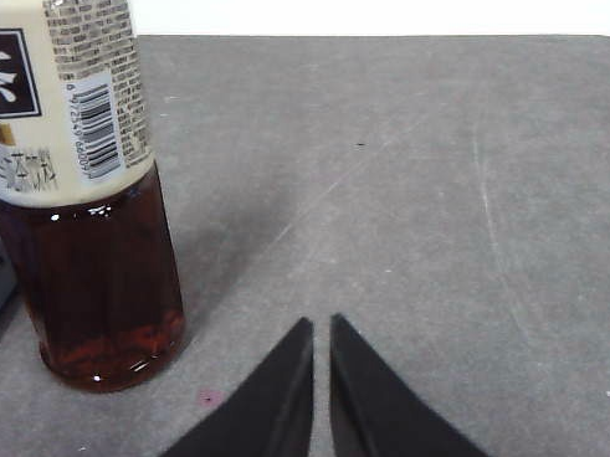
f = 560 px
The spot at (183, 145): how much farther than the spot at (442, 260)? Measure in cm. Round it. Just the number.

11

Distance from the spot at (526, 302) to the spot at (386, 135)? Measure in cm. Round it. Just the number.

20

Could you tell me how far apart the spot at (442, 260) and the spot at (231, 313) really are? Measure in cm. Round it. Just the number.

13

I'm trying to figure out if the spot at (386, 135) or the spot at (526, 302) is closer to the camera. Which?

spot at (526, 302)

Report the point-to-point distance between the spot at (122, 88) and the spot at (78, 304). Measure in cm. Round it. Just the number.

9

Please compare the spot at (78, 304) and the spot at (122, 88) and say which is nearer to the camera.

spot at (122, 88)

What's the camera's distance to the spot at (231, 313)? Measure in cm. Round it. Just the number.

29

